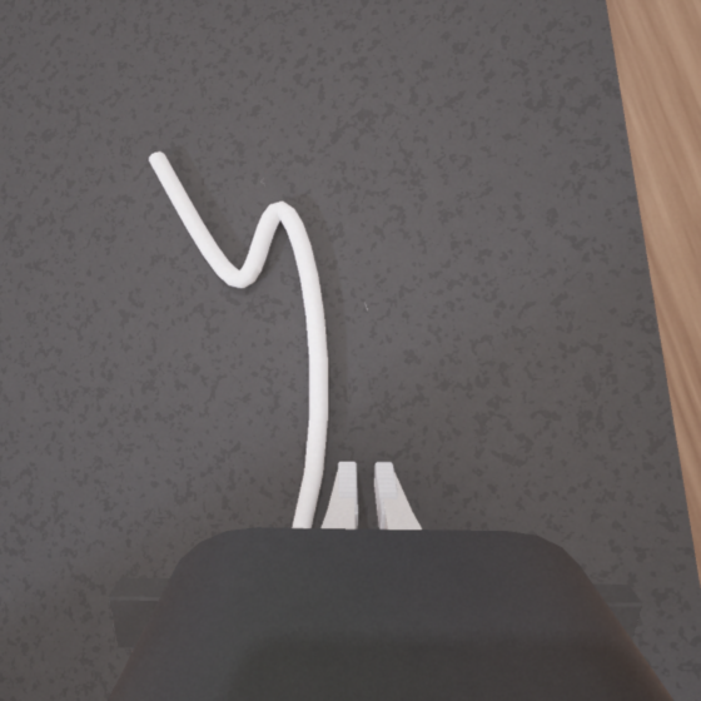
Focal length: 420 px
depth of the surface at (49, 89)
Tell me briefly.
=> From where the picture was taken, the surface at (49, 89) is about 194 mm away.
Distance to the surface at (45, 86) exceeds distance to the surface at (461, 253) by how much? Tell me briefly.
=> The extra depth of the surface at (45, 86) over the surface at (461, 253) is 37 mm.
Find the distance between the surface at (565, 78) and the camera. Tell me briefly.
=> The estimated depth of the surface at (565, 78) from the camera is 157 mm.
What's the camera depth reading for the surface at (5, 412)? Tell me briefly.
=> The surface at (5, 412) appears at a camera distance of 183 mm.
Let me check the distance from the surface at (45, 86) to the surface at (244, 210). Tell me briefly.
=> The surface at (244, 210) lies at a distance from the surface at (45, 86) of about 119 mm.
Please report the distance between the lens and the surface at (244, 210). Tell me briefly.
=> In this image, the depth of the surface at (244, 210) is roughly 173 mm.
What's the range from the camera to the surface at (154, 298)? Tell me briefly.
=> Measured from the camera, the surface at (154, 298) is 176 mm away.
